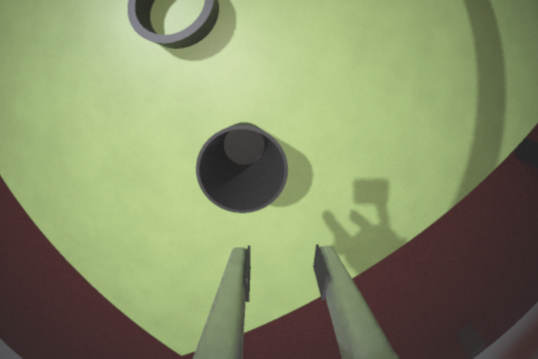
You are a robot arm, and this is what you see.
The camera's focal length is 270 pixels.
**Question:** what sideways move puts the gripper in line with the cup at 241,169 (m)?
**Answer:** left by 0.031 metres

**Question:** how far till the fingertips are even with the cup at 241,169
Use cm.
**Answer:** 20.5 centimetres

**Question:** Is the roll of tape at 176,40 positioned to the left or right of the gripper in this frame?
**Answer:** left

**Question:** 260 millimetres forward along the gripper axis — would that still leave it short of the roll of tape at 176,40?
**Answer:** no

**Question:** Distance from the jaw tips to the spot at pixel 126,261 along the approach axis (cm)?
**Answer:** 21.5 centimetres

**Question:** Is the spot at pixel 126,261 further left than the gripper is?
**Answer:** yes

